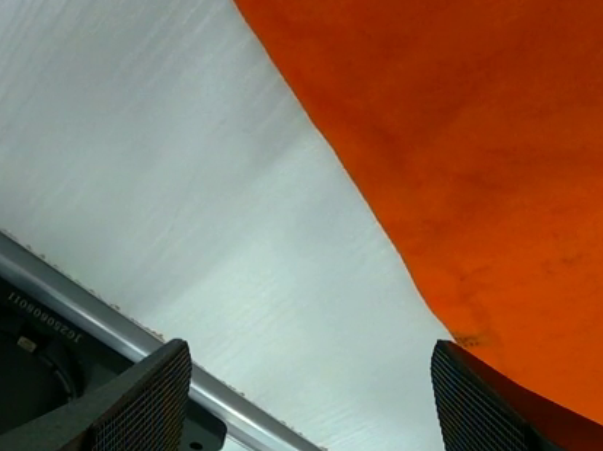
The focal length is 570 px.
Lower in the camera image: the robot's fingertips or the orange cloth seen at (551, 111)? The robot's fingertips.
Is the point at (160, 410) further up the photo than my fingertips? No.
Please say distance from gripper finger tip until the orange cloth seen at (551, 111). 98 millimeters.
